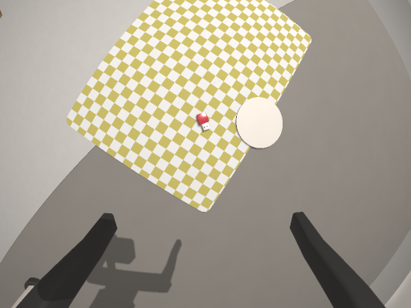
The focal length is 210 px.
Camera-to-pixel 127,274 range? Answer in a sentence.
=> Pixel 127,274 has a depth from the camera of 36.5 cm.
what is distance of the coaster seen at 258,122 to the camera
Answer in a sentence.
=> The distance from the camera to the coaster seen at 258,122 is 37.6 cm.
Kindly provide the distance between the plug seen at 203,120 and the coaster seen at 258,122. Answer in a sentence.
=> Between the plug seen at 203,120 and the coaster seen at 258,122, the distance is 10.6 cm.
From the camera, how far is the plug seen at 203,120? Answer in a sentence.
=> The camera is separated from the plug seen at 203,120 by 35.5 cm.
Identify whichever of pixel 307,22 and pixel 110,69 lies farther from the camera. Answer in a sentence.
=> Ranking pixel 307,22 and pixel 110,69 by depth, the farther comes out as pixel 307,22.
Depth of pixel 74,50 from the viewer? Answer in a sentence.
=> The picture puts pixel 74,50 at a depth of 107.3 cm.
